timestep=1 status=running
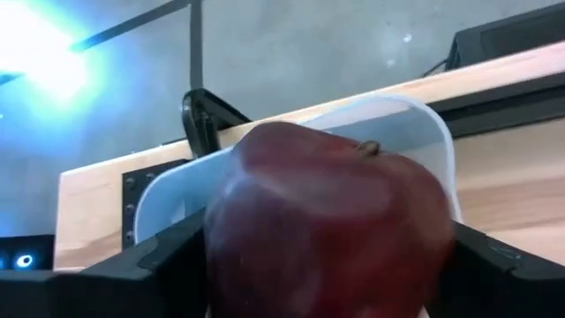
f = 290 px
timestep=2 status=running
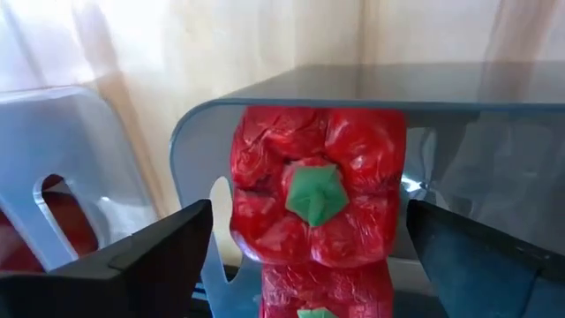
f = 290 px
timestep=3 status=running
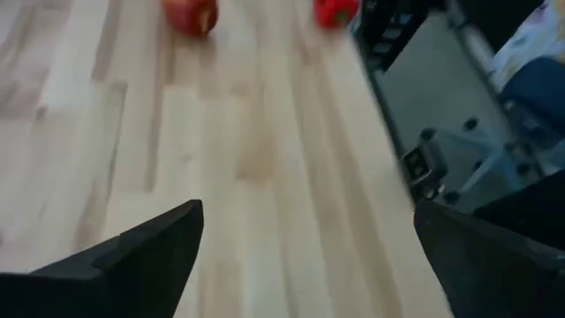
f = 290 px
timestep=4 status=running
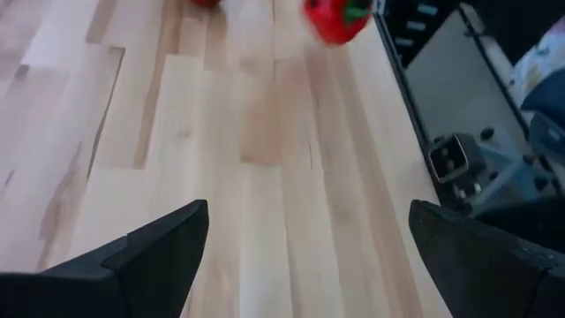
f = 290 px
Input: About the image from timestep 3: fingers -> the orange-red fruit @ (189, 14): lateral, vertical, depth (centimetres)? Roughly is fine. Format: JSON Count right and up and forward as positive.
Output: {"right_cm": -14, "up_cm": 11, "forward_cm": 34}
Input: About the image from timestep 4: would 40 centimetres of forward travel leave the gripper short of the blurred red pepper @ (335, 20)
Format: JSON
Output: {"answer": false}
